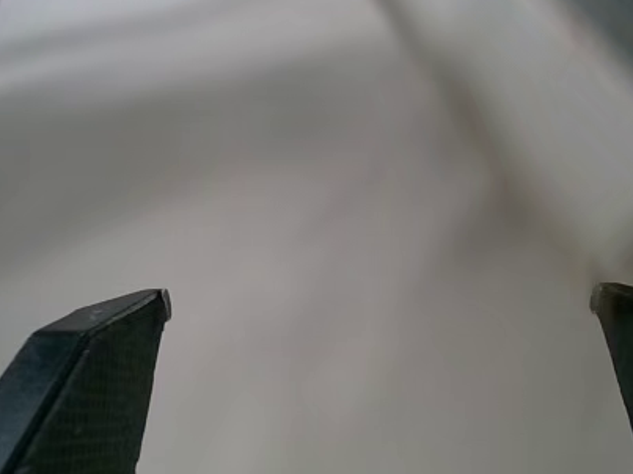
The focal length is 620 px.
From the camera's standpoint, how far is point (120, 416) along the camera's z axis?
0.081 meters

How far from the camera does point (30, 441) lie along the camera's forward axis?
61 millimetres

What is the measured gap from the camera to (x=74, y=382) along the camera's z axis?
69 mm

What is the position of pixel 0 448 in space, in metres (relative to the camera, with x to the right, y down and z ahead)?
(-0.030, 0.020, 0.060)

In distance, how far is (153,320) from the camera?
3.77 inches

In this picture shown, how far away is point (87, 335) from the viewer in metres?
0.075

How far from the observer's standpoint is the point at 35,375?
69mm

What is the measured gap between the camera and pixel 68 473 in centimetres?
6.6

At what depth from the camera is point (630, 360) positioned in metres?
0.088

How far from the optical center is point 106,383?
0.251 feet
